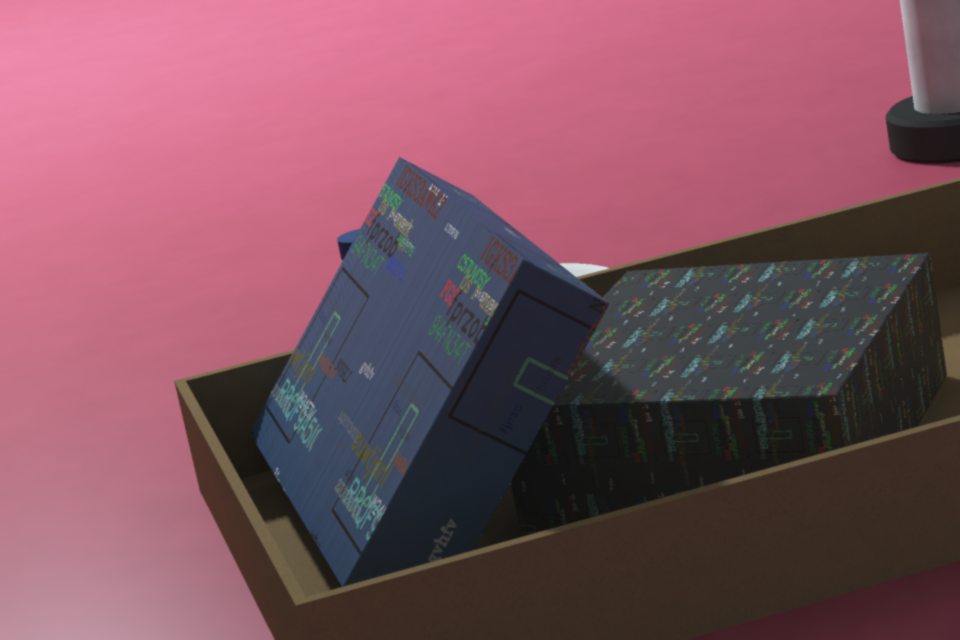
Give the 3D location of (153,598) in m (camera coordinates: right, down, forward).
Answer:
(-0.187, 0.160, 1.472)

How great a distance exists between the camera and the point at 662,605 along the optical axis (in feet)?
4.21

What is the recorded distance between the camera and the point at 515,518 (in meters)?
1.48

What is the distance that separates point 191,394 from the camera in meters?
1.57

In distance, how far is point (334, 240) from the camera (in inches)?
84.31

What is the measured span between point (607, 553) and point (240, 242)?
0.98 m

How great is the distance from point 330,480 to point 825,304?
30.6 cm

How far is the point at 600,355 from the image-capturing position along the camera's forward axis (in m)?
1.48

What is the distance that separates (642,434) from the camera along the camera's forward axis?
139.5cm

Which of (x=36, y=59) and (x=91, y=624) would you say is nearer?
(x=91, y=624)

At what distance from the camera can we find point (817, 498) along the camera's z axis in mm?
1290

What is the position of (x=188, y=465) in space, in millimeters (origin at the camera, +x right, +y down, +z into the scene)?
(-191, 95, 1677)

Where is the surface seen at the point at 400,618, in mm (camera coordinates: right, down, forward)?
(-39, 145, 1248)

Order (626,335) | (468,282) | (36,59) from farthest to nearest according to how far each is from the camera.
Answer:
(36,59) > (626,335) > (468,282)

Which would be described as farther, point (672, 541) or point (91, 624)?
point (91, 624)

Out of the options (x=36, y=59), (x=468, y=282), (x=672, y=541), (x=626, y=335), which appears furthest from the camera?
(x=36, y=59)

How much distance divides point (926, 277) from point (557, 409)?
26.6cm

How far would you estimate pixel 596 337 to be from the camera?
4.945 feet

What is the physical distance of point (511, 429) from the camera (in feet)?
4.39

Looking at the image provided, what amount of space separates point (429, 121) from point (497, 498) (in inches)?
46.66

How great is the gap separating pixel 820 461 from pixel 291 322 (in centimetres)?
72.9

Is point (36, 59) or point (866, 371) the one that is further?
point (36, 59)

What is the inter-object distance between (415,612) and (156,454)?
49.9 centimetres
